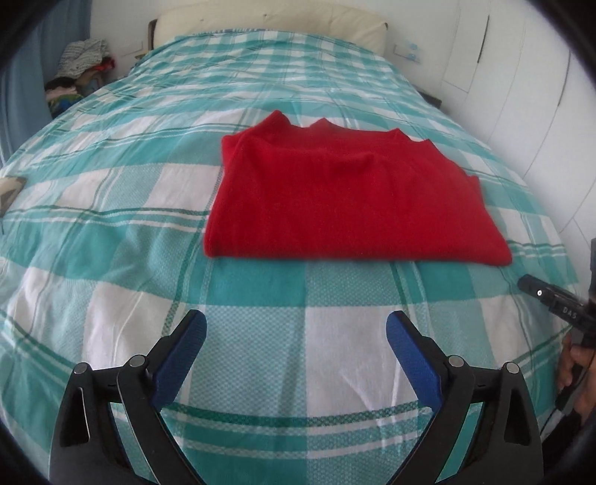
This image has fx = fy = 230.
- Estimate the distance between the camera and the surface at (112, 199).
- Around 202 millimeters.
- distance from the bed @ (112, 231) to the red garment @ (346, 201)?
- Looks like 235 millimeters.
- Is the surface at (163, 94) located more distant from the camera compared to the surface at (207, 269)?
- yes
